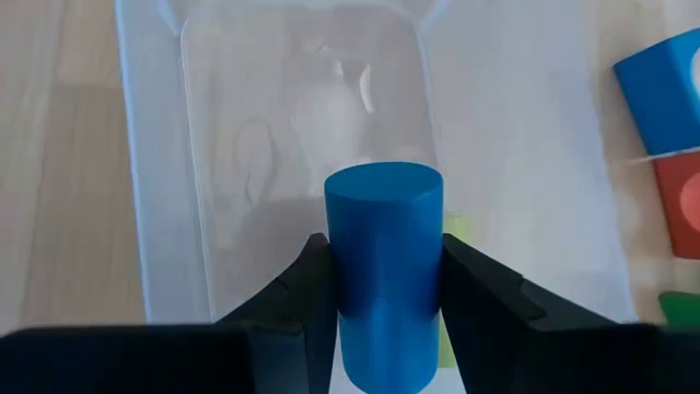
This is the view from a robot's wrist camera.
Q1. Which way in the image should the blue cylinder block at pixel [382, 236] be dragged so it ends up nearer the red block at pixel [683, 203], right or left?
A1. Right

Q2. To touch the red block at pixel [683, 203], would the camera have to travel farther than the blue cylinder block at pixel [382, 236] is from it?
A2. Yes

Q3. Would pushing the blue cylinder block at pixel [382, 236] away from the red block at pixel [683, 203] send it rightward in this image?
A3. No

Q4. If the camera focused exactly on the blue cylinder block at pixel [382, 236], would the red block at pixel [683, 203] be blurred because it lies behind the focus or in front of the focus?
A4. Behind the focus

